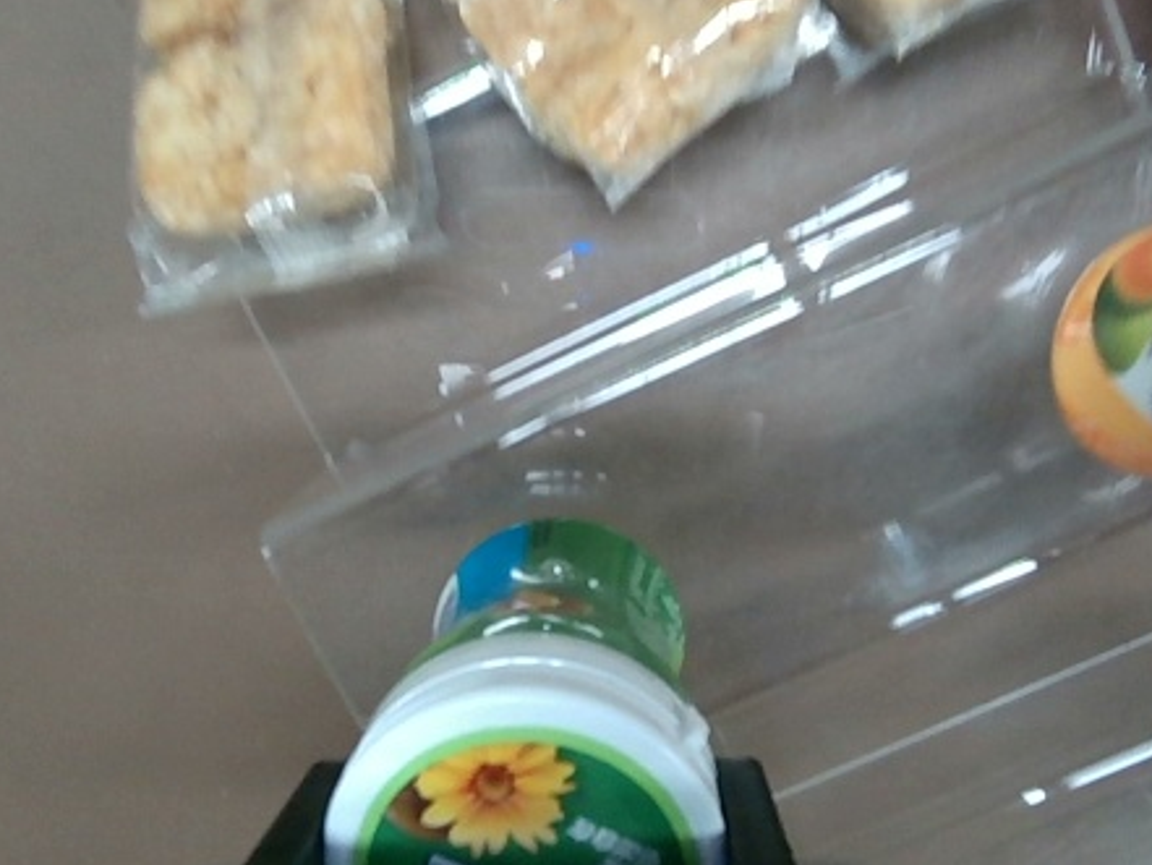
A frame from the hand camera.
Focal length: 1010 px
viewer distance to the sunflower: 13.1 cm
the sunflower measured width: 1.7 cm
